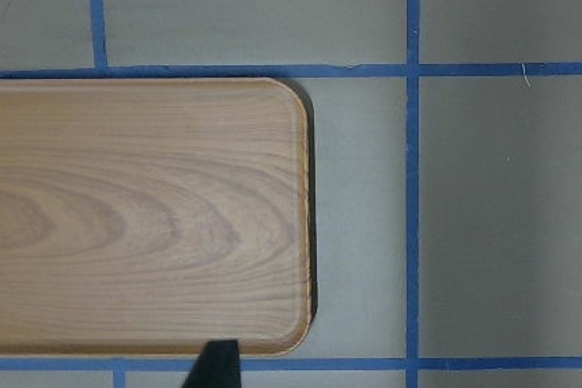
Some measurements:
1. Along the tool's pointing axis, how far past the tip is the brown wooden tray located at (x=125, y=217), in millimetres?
Roughly 337 millimetres ahead of the tips.
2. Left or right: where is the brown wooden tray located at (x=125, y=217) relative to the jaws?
Left, I think.
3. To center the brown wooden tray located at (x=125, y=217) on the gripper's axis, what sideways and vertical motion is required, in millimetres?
It's 217 millimetres left and 52 millimetres down in the gripper's frame.
